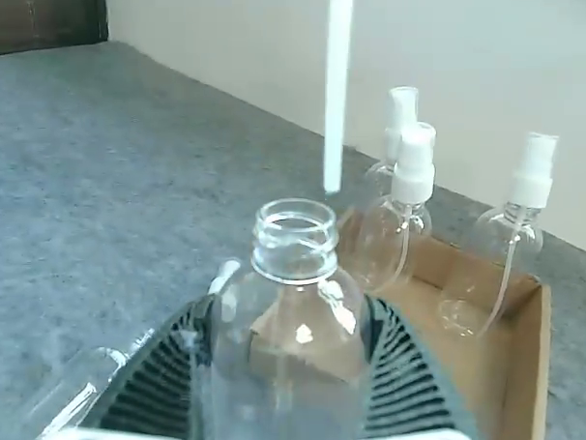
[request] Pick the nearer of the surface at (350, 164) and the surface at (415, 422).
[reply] the surface at (415, 422)
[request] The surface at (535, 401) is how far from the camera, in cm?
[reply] 22.1 cm
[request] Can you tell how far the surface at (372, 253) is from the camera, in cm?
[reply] 28.2 cm
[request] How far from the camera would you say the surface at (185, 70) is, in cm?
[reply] 64.1 cm
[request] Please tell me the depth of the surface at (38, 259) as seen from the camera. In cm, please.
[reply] 30.8 cm
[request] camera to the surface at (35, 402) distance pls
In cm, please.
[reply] 22.8 cm
